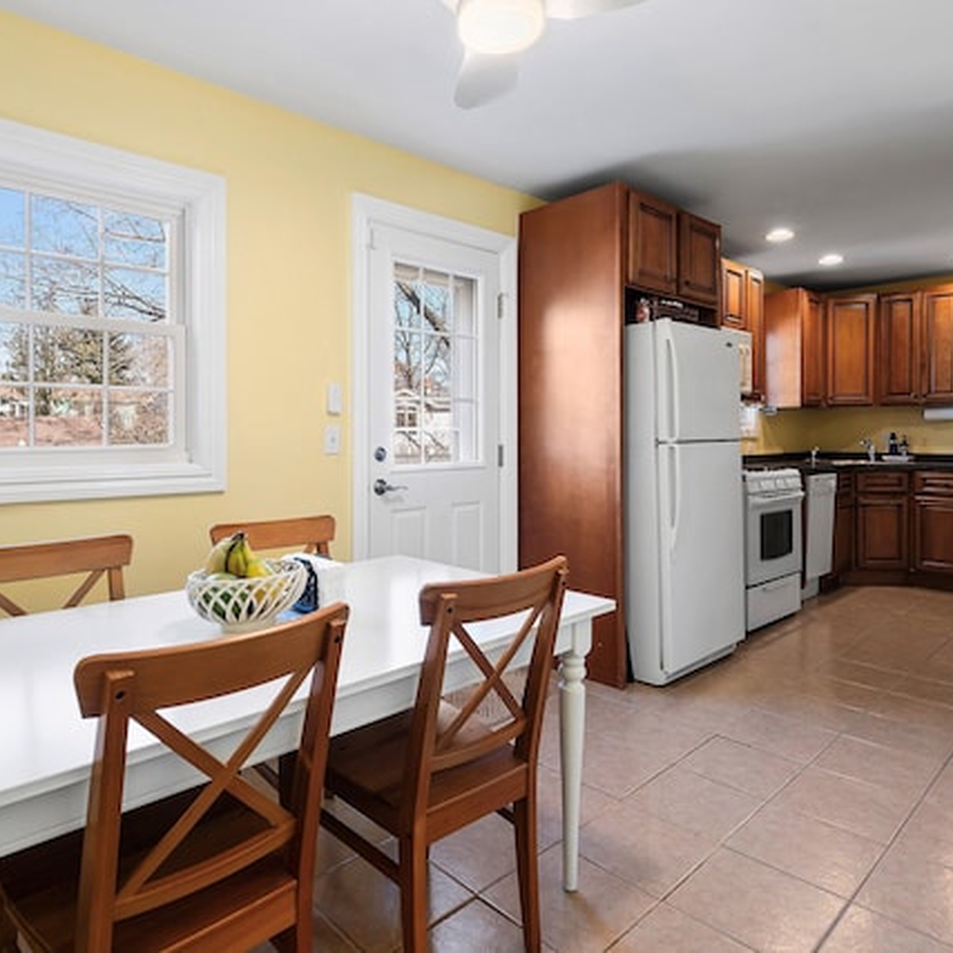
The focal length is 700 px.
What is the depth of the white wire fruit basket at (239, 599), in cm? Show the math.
Edge pixels: (185, 598), (307, 578)
Actual size ≈ 25.0 cm
Apparent size = √((307 - 185)² + (598 - 578)²) = 124 px
Depth = focal length · actual size / apparent size = 700 · 25.0 / 124 = 141.1 cm
